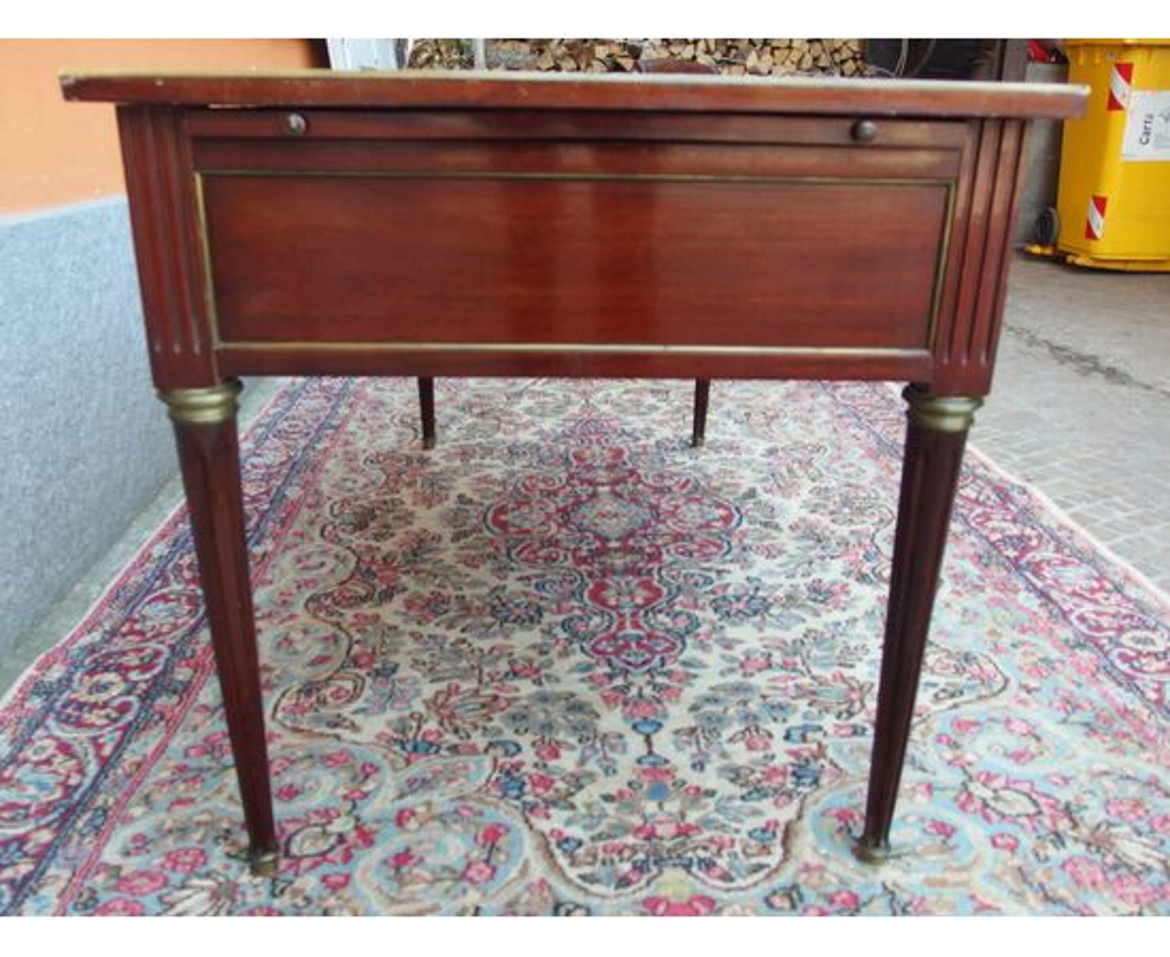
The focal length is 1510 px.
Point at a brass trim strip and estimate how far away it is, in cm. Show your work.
Location: (586, 175)
Endpoints: (196, 175), (949, 181)
Size in pixels = sqrt((949 - 196)**2 + (181 - 175)**2) = 753 px
Actual size ~ 62.6 cm
Depth = focal length * actual size / size in pixels = 1510 * 62.6 / 753 = 125.5 cm
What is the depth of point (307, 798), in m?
1.575
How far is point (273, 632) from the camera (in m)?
1.923
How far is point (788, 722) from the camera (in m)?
1.719
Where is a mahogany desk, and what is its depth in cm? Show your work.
Location: (573, 275)
Endpoints: (139, 275), (998, 275)
Size in pixels = 998 - 139 = 859 px
Actual size ~ 72.2 cm
Depth = focal length * actual size / size in pixels = 1510 * 72.2 / 859 = 126.9 cm
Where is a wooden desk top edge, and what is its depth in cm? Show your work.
Location: (573, 96)
Endpoints: (62, 88), (1083, 96)
Size in pixels = sqrt((1083 - 62)**2 + (96 - 88)**2) = 1021 px
Actual size ~ 80.7 cm
Depth = focal length * actual size / size in pixels = 1510 * 80.7 / 1021 = 119.4 cm
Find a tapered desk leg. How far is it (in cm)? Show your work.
Location: (228, 594)
Endpoints: (198, 390), (266, 870)
Size in pixels = sqrt((266 - 198)**2 + (870 - 390)**2) = 485 px
Actual size ~ 44.4 cm
Depth = focal length * actual size / size in pixels = 1510 * 44.4 / 485 = 138.2 cm
